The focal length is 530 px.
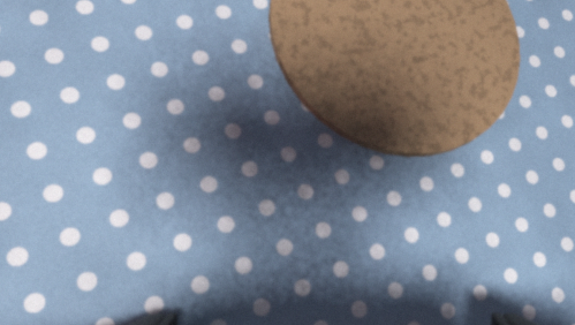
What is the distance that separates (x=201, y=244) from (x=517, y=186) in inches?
4.17

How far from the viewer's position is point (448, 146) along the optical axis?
0.558 ft

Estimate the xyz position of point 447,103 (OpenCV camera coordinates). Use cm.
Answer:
(5.4, -2.0, 17.5)

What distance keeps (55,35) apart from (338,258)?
0.10m

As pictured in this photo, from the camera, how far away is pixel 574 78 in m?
0.19

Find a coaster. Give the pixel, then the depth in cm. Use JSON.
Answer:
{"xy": [393, 35], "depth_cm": 17.9}

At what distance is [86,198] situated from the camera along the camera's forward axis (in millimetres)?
151

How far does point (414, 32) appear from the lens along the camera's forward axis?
0.18 m

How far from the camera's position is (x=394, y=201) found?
166 mm

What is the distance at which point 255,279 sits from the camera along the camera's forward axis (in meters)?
0.15

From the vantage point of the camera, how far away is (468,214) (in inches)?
6.64

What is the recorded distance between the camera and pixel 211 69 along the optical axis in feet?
0.55

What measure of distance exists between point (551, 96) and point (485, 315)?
8.5 centimetres

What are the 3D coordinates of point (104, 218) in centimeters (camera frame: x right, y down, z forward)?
(-4.9, 1.5, 15.1)

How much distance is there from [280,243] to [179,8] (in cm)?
8.0
